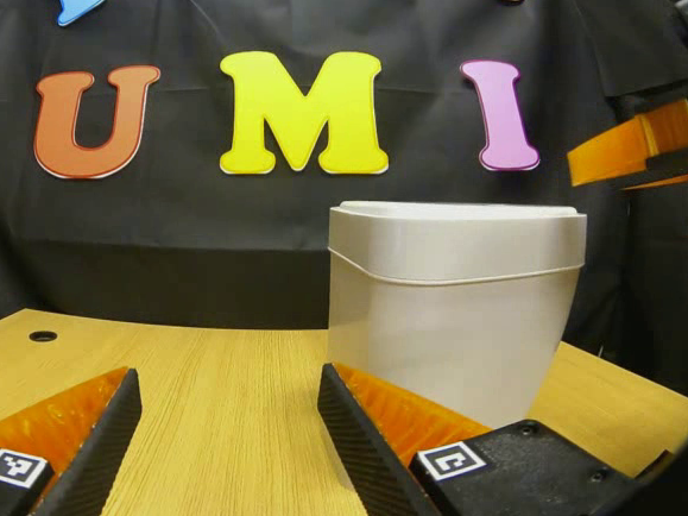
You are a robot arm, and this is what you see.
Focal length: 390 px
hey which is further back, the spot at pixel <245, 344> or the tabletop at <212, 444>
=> The spot at pixel <245, 344>
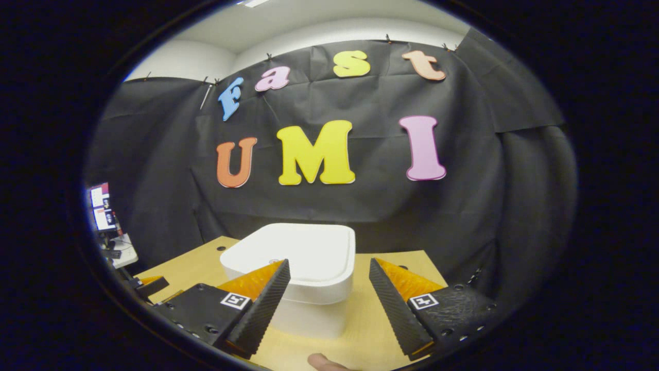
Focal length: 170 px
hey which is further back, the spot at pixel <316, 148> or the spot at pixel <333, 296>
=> The spot at pixel <316, 148>
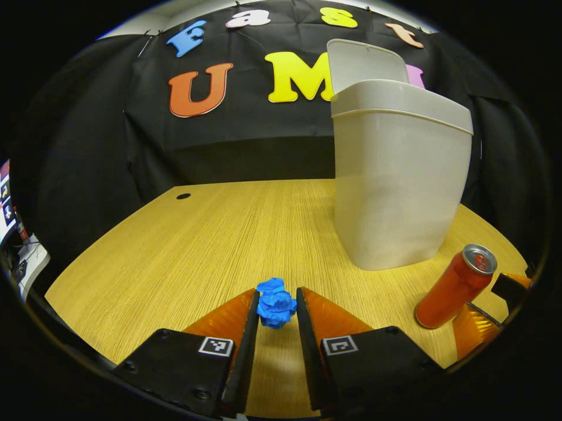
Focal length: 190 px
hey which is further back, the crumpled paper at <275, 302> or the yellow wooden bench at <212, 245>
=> The yellow wooden bench
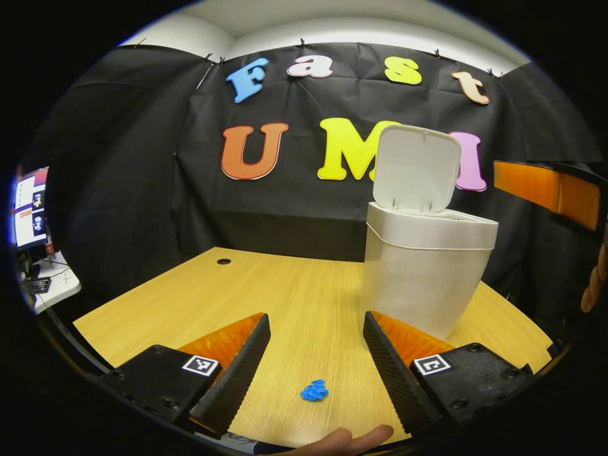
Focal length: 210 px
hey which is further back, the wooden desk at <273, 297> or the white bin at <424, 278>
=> The wooden desk
